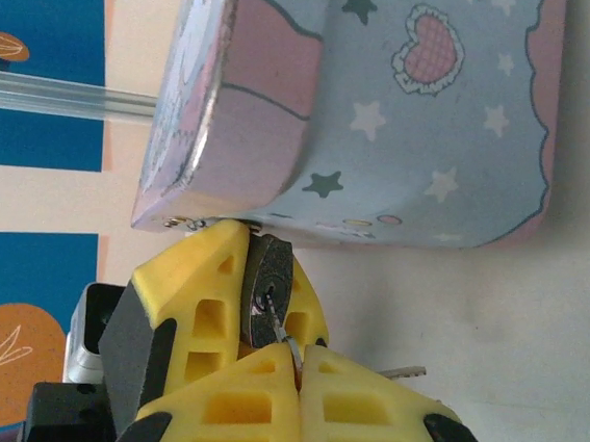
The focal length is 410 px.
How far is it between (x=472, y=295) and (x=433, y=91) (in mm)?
73

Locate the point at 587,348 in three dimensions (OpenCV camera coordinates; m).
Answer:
(0.069, 0.030, 0.096)

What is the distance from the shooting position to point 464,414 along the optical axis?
0.128m

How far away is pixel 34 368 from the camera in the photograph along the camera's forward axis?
564 mm

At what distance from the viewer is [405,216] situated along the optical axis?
0.092 meters

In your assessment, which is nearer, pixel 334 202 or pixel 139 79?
pixel 334 202

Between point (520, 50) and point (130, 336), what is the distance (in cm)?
12.4

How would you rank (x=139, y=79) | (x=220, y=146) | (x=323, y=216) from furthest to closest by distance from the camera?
1. (x=139, y=79)
2. (x=323, y=216)
3. (x=220, y=146)

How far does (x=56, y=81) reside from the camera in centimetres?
64.8

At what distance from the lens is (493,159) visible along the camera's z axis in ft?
0.287

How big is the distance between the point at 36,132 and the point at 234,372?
0.729 m

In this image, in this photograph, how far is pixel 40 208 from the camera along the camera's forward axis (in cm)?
62.7

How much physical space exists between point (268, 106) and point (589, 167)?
0.080m

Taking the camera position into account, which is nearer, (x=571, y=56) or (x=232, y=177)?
(x=232, y=177)

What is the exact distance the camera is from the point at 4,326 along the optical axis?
0.566m

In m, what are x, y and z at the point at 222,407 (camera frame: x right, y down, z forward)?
(-0.013, 0.033, 0.072)

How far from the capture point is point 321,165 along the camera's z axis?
78 mm
